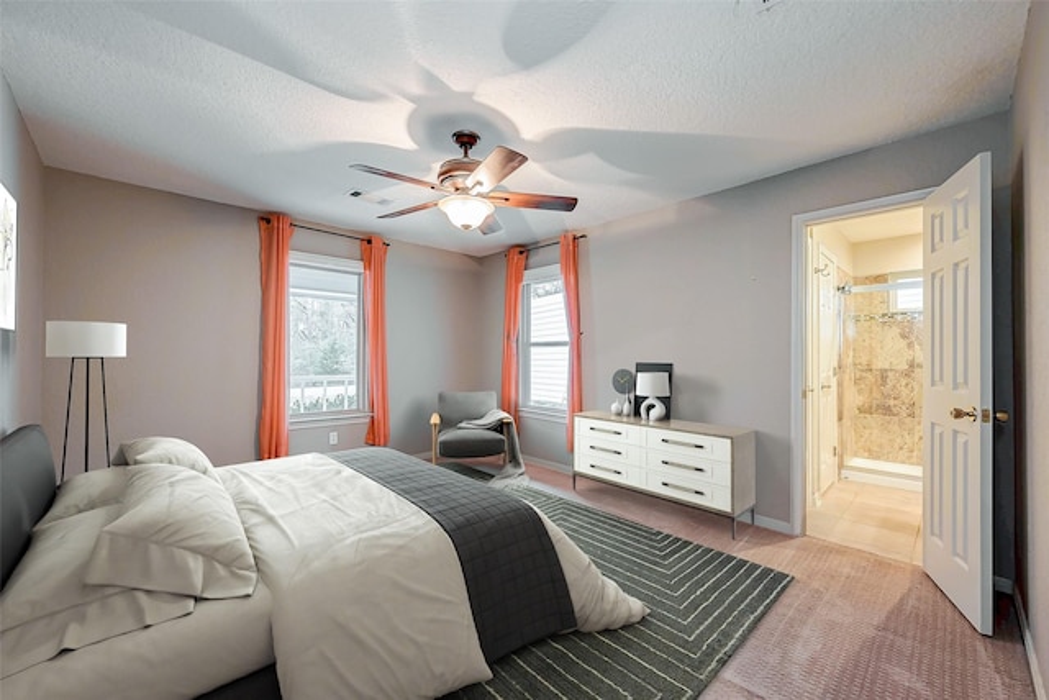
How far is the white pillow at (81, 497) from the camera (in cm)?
171.4
